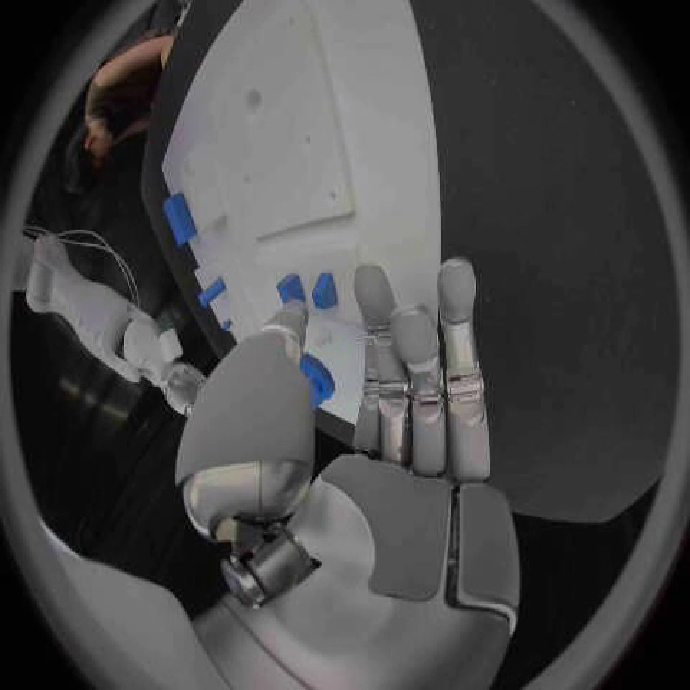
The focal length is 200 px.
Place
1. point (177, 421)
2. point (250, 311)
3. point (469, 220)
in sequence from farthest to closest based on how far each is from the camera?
point (177, 421)
point (250, 311)
point (469, 220)

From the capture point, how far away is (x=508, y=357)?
0.107 meters

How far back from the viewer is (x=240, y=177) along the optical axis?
12.6 centimetres

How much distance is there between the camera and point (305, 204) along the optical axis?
11.4 cm

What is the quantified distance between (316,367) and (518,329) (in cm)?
19.3

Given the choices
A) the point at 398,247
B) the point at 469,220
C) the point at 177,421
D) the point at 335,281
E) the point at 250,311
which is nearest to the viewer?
the point at 469,220

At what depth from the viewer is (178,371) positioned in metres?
0.295

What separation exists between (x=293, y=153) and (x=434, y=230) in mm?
92

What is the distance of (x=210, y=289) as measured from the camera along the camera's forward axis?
209 mm

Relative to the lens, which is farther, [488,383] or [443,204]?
[488,383]

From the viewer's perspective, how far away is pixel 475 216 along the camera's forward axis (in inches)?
3.16

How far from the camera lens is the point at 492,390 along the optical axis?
0.127 m

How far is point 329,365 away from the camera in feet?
0.720

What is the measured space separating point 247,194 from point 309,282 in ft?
0.271

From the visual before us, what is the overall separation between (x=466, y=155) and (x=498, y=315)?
0.076 meters

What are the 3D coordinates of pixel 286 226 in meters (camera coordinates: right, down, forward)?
(-0.045, -0.070, 0.131)

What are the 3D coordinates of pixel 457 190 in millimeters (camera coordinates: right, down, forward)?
(57, -63, 79)

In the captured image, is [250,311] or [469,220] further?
[250,311]

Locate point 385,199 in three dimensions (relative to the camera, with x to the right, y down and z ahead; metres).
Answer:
(0.021, -0.064, 0.095)

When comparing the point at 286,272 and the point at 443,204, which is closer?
the point at 443,204

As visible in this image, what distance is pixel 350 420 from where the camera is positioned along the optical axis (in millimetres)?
282

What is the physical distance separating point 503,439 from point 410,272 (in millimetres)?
163

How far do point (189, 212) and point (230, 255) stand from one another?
105mm
